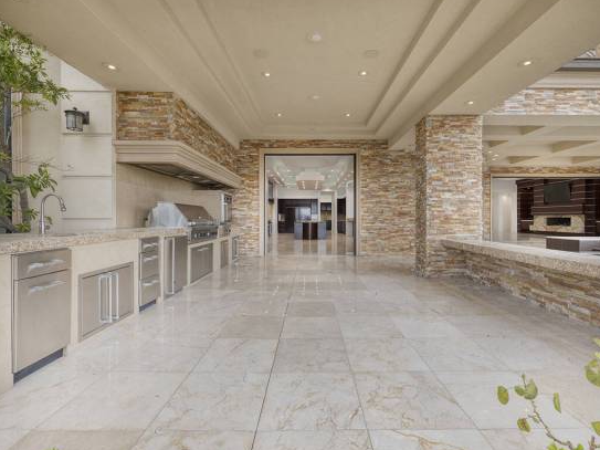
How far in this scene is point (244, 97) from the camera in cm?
597

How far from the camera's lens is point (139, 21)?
3.56m

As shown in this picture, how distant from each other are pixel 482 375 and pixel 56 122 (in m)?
5.52

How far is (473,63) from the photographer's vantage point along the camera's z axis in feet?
13.1

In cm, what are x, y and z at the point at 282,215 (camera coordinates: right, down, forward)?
(-116, -67, 2270)

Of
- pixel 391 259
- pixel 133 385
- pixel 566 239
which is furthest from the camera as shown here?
pixel 391 259

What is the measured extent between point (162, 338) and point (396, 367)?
2009mm

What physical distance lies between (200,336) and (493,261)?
4.20 m

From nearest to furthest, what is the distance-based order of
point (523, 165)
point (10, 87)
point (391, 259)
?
point (10, 87) < point (391, 259) < point (523, 165)

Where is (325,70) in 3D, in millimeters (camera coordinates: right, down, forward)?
(374, -2242, 4845)

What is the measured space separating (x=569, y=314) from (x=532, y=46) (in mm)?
2818

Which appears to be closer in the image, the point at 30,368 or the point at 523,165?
the point at 30,368

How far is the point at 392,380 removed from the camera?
223cm

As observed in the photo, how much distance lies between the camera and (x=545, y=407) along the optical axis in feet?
6.29

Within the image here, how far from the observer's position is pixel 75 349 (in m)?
2.85

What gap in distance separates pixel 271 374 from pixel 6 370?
1683mm

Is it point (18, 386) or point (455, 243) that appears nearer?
point (18, 386)

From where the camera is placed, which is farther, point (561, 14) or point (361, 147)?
point (361, 147)

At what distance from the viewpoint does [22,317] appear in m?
2.35

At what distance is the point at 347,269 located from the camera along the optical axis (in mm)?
6729

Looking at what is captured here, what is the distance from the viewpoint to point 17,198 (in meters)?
4.22

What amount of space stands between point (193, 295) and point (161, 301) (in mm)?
423

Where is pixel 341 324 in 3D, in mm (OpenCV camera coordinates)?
(422, 989, 3349)
